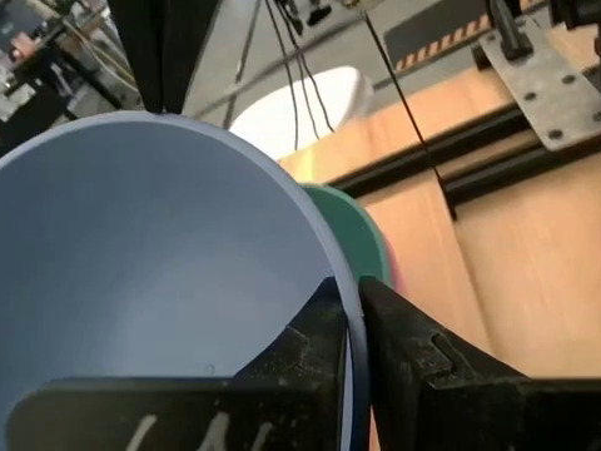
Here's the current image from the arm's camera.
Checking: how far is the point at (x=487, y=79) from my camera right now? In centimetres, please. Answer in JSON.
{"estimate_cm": 38.7}
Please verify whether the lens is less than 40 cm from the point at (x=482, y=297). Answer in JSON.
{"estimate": true}
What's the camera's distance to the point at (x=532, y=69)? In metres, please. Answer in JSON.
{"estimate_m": 0.340}
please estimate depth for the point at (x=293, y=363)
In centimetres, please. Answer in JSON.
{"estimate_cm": 6.2}
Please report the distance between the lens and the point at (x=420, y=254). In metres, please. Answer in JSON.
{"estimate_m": 0.274}
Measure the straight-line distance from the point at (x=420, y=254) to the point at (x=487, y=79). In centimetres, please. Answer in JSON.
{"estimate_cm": 22.2}
